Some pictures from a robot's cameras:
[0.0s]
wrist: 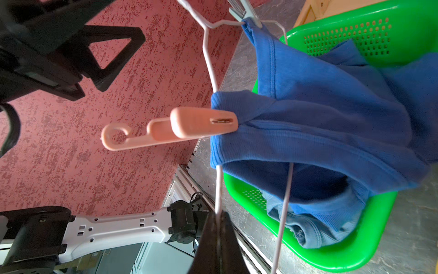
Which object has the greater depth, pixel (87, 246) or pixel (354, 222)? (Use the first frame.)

Pixel (87, 246).

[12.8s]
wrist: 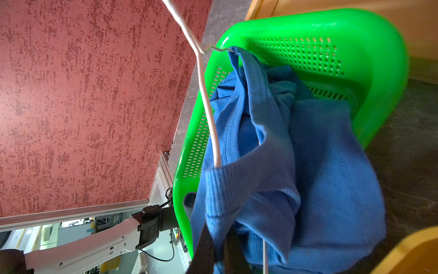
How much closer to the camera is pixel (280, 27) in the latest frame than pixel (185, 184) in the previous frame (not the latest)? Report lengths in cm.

45.6 cm.

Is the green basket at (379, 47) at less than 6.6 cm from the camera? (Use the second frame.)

No.

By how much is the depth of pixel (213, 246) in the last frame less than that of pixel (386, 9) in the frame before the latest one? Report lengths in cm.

16.0 cm.

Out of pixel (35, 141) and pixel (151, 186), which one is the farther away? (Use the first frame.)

Pixel (151, 186).

